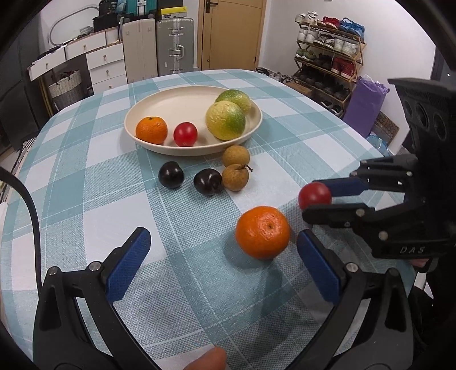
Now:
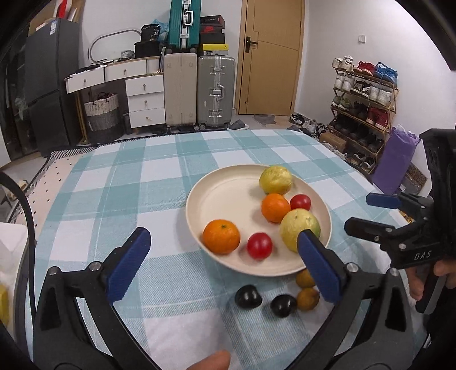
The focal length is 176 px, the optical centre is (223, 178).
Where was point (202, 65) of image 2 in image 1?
[161, 28]
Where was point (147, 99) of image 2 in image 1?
[108, 69]
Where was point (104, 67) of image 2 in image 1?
[64, 47]
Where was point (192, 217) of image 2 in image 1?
[131, 125]
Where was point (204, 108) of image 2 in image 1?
[165, 69]
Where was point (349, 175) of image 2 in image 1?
[298, 99]
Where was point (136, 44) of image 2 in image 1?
[94, 19]
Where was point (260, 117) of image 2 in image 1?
hidden
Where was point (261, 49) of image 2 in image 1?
[222, 9]
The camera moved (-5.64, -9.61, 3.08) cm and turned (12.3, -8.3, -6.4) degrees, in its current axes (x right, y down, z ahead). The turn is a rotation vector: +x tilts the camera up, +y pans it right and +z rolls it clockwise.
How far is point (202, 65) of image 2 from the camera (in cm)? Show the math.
In image 1: (161, 28)
Lens distortion: too large to triangulate
Estimated depth ≈ 149.1 cm
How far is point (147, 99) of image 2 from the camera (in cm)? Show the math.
In image 1: (108, 69)
Lens distortion: too large to triangulate
Estimated depth ≈ 153.6 cm
